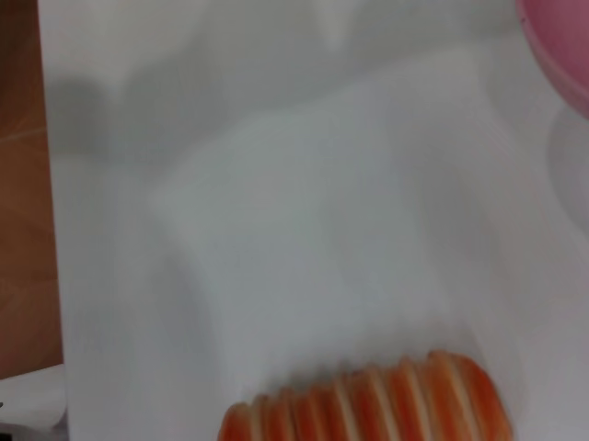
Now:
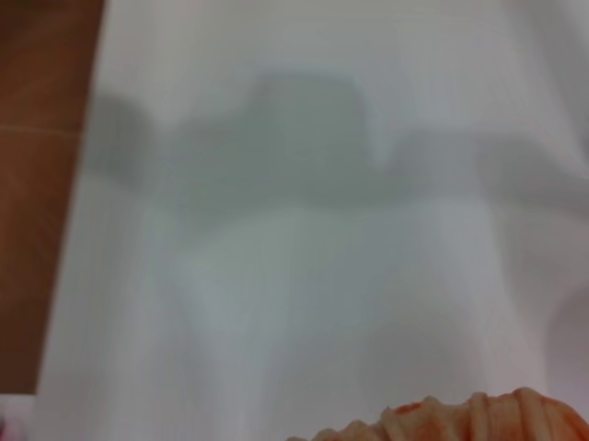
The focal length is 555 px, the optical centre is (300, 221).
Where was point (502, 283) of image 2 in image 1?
[442, 121]
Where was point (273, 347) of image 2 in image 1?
[241, 245]
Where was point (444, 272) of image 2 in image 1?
[383, 130]
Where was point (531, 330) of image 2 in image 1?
[477, 155]
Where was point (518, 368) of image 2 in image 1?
[468, 194]
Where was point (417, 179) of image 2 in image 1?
[343, 51]
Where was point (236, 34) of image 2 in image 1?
out of view
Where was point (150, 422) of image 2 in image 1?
[155, 331]
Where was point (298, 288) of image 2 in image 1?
[252, 188]
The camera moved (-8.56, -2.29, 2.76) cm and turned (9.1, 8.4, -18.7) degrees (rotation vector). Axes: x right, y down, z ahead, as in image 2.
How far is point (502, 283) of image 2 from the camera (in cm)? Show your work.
In image 1: (442, 121)
Lens distortion: small
With the camera's turn undone = (442, 121) rotated by (-9.1, -8.4, 18.7) degrees = (368, 246)
Parallax in x = 368 - 502 = -134 px
Pixels from centre = 368 - 300 = 68 px
Depth = (focal length * move right - pixels from centre * move ahead) / parallax = (555 * (-8.56) - 68 * 2.76) / (-134) = (-4750.8 - 187.68) / (-134) = -4938.48 / (-134) = 36.9 cm
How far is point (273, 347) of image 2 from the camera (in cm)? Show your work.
In image 1: (241, 245)
Lens distortion: small
With the camera's turn undone = (241, 245) rotated by (-9.1, -8.4, 18.7) degrees = (137, 300)
Parallax in x = 137 - 273 = -136 px
Pixels from centre = 137 - 300 = -163 px
Depth = (focal length * move right - pixels from centre * move ahead) / parallax = (555 * (-8.56) - (-163) * 2.76) / (-136) = (-4750.8 - (-449.88)) / (-136) = -4300.92 / (-136) = 31.6 cm
